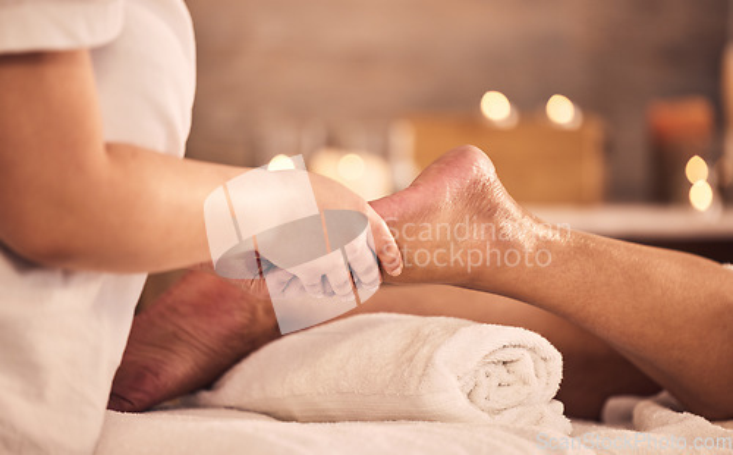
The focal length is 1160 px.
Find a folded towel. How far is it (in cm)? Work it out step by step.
Pixel: (400, 373)
Opposite edges: (189, 402), (559, 373)
Apparent span = √((559 - 189)² + (402 - 373)²) = 371 px
Real span ≈ 34.0 cm
Depth = focal length · real span / apparent span = 1160 · 34.0 / 371 = 106.3 cm
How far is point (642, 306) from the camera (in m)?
1.152
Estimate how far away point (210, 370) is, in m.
1.232
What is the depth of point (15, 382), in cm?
92.7
